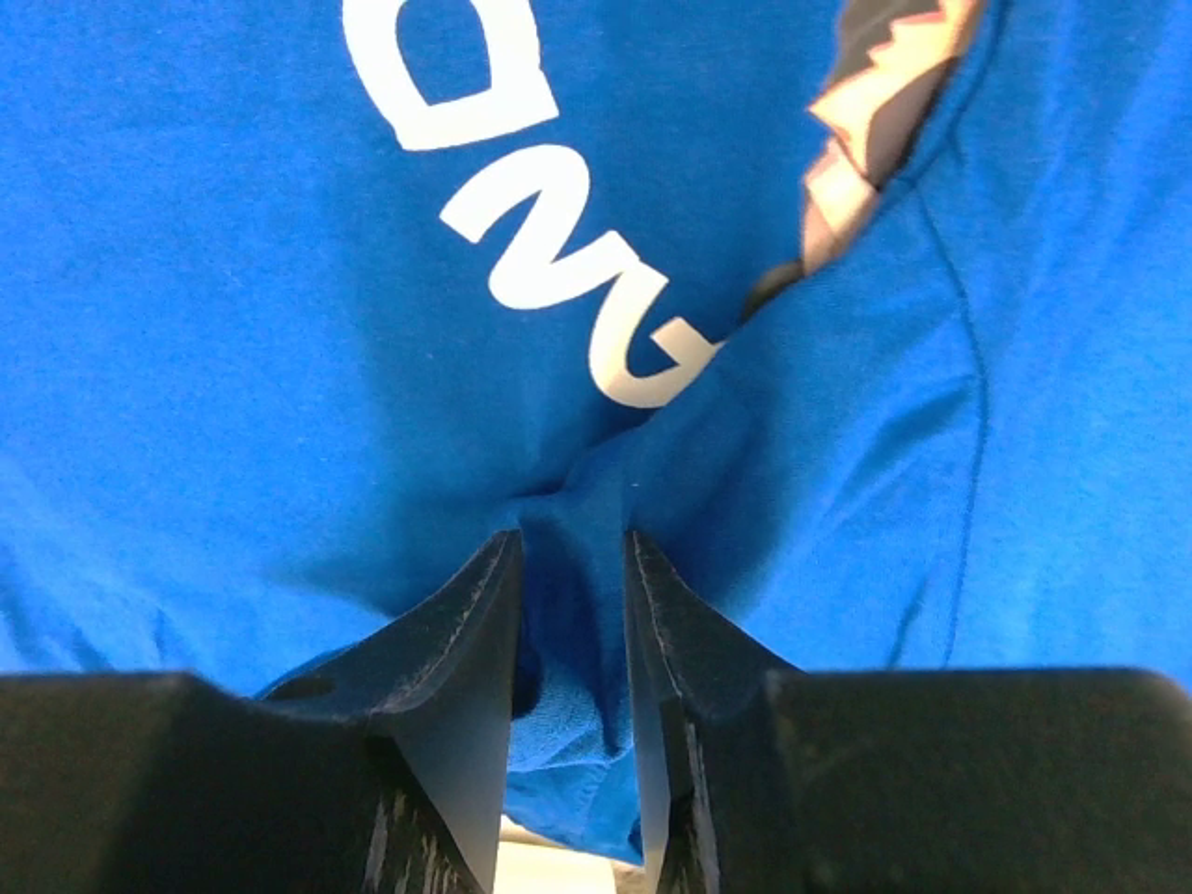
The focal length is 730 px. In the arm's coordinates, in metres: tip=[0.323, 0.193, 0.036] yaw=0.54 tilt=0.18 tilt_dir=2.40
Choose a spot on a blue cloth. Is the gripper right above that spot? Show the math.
Blue cloth: at (274, 401)
Spot straight below the gripper: (574, 516)
Offset right in the image ≈ -0.064 m
Offset up in the image ≈ 0.021 m
Image right, in the arm's axes = (cos(yaw), sin(yaw)) = (cos(0.54), sin(0.54)) = (0.858, 0.514)
Image up, in the arm's axes = (-sin(yaw), cos(yaw)) = (-0.514, 0.858)
Move = offset right · image right + offset up · image up = -0.064 · (0.858, 0.514) + 0.021 · (-0.514, 0.858) = (-0.066, -0.015) m
Goal = tip + move = (0.323, 0.193) + (-0.066, -0.015) = (0.257, 0.178) m
Length of the move = √((-0.066)² + (-0.015)²) = 0.068 m
Lined up (within 0.02 m)? 0.068 ≥ 0.02, so no
